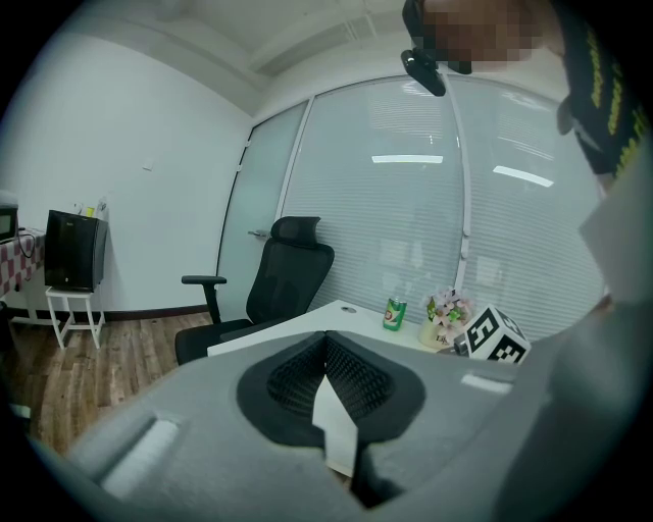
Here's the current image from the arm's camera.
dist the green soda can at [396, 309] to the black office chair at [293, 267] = 53 cm
